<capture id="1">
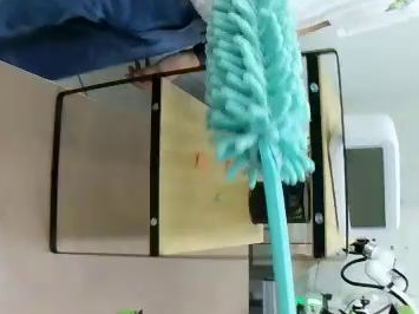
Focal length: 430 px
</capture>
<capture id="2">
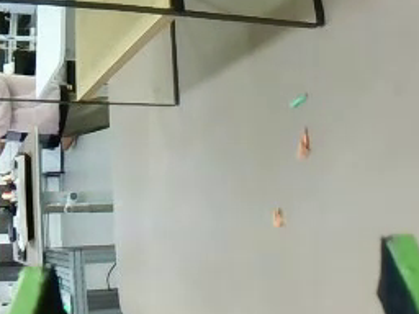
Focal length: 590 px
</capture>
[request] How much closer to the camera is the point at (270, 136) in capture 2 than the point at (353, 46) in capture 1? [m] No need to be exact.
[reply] 2.1 m
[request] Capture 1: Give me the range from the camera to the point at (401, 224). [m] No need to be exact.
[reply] 3.4 m
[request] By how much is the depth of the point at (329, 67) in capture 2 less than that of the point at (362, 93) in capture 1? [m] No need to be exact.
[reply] 3.1 m
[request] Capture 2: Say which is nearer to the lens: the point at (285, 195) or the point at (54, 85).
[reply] the point at (285, 195)
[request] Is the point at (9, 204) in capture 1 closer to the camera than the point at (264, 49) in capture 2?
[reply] yes
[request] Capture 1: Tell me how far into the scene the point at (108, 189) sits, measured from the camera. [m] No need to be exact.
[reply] 0.6 m
